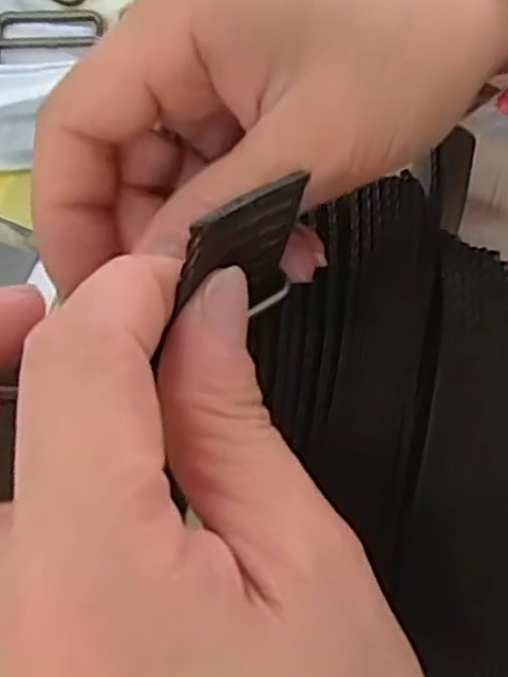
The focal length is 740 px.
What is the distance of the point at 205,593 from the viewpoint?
10.2cm

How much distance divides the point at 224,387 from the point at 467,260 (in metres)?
0.12

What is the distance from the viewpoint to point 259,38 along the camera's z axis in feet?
0.46

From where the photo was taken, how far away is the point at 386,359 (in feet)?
0.72

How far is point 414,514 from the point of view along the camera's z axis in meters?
0.21

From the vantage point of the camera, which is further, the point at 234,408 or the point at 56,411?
the point at 234,408

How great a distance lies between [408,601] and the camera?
0.20m

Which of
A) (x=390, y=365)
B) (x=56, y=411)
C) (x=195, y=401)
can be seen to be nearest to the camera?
(x=56, y=411)

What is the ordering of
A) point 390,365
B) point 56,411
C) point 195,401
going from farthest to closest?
point 390,365, point 195,401, point 56,411

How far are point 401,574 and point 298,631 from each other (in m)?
0.11

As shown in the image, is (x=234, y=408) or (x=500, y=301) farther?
(x=500, y=301)

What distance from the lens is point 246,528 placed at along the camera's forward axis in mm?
118

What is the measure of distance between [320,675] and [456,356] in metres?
0.13

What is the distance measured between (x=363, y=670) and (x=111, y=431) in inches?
1.91

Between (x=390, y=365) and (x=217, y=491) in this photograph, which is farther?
(x=390, y=365)

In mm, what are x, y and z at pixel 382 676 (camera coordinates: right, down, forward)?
(19, 47, 112)

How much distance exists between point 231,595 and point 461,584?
0.12 metres

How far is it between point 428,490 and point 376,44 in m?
0.13

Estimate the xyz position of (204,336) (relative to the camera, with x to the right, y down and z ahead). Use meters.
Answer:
(-0.008, -0.001, 0.129)

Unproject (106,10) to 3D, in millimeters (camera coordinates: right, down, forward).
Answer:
(-58, -129, 282)

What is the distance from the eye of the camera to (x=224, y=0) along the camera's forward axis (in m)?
0.14

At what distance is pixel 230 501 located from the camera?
12.1cm

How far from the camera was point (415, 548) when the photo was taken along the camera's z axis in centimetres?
20.9
